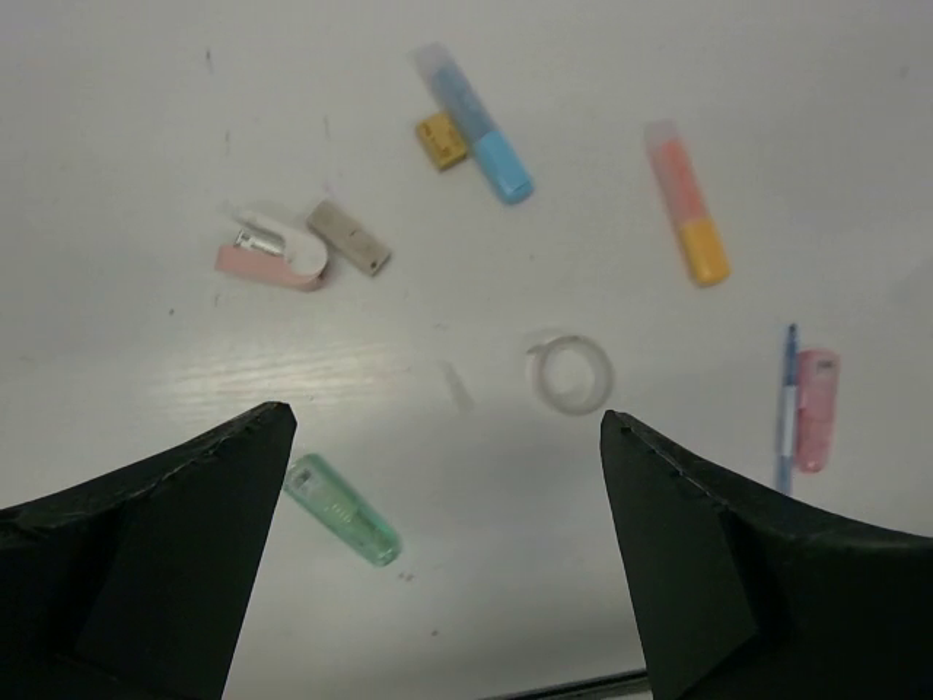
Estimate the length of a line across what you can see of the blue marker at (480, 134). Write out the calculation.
Actual size ≈ 12.4 cm
Edge pixels: (425, 47), (522, 199)
Size in pixels = √((522 − 425)² + (199 − 47)²) = 180 px
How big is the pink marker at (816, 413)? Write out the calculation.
Actual size ≈ 8.5 cm
Edge pixels: (814, 472), (819, 349)
Size in pixels = √((819 − 814)² + (472 − 349)²) = 123 px
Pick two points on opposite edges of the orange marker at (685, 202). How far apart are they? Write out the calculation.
Actual size ≈ 12.1 cm
Edge pixels: (656, 123), (715, 282)
Size in pixels = √((715 − 656)² + (282 − 123)²) = 170 px
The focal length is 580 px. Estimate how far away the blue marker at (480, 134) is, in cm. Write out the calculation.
Depth = focal length × actual size / size in pixels = 580 × 12.4 / 180 = 40.0 cm
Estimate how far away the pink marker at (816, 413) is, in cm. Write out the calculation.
Depth = focal length × actual size / size in pixels = 580 × 8.5 / 123 = 40.1 cm
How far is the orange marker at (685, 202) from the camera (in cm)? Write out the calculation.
Depth = focal length × actual size / size in pixels = 580 × 12.1 / 170 = 41.3 cm
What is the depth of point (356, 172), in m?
0.376
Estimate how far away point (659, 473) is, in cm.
10.4
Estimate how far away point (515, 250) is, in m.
0.385
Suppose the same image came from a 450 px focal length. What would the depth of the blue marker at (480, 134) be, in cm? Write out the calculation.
Depth = focal length × actual size / size in pixels = 450 × 12.4 / 180 = 31.0 cm
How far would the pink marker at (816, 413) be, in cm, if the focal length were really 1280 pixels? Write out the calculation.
Depth = focal length × actual size / size in pixels = 1280 × 8.5 / 123 = 88.5 cm
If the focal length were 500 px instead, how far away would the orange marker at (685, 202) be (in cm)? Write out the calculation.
Depth = focal length × actual size / size in pixels = 500 × 12.1 / 170 = 35.6 cm
